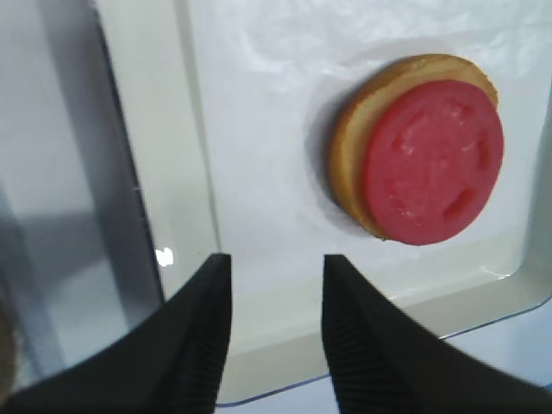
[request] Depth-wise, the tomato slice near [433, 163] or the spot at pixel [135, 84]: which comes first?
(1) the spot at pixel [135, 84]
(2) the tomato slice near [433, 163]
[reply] 1
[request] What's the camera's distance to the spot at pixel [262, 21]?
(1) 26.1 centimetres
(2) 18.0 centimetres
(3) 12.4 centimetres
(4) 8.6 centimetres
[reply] 2
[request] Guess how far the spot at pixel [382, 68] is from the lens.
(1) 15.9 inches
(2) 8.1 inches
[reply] 2
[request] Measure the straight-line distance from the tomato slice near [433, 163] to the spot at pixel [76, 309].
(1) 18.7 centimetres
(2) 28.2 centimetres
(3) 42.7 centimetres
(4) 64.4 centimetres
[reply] 1
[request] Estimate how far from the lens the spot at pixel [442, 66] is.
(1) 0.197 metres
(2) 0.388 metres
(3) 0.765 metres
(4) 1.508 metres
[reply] 1
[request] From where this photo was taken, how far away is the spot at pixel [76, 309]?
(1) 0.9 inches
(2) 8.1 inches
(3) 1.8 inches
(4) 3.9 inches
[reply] 2
